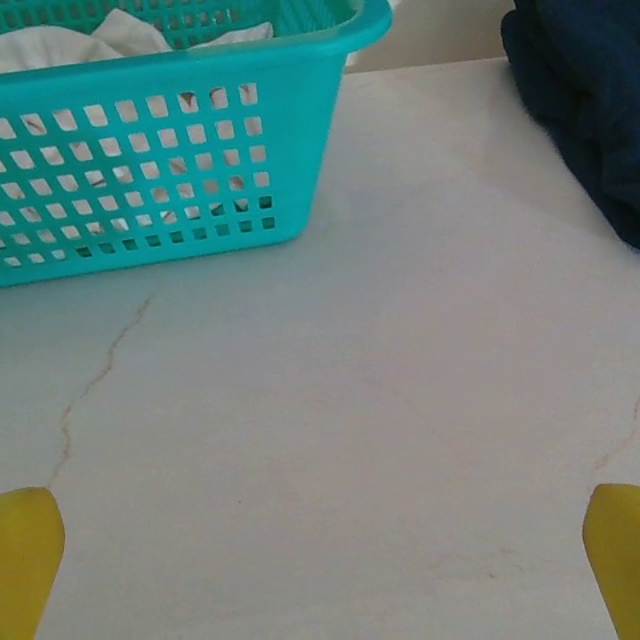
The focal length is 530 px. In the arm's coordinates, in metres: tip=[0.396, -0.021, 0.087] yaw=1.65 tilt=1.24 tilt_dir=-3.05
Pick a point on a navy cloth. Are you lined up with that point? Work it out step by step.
Navy cloth: pixel (628, 80)
Going straight down, the gripper lands at: (334, 629)
Offset right in the image ≈ 0.159 m
Offset up in the image ≈ 0.232 m
Image right, in the arm's axes = (cos(yaw), sin(yaw)) = (cos(1.65), sin(1.65)) = (-0.079, 0.997)
Image up, in the arm's axes = (-sin(yaw), cos(yaw)) = (-0.997, -0.079)
Move = offset right × image right + offset up × image up = 0.159 × (-0.079, 0.997) + 0.232 × (-0.997, -0.079) = (-0.244, 0.140) m
Target = tip + move = (0.396, -0.021) + (-0.244, 0.140) = (0.152, 0.119) m
Distance to move = √((-0.244)² + 0.140²) = 0.281 m
Lined up (within 0.02 m)? 0.281 ≥ 0.02, so no
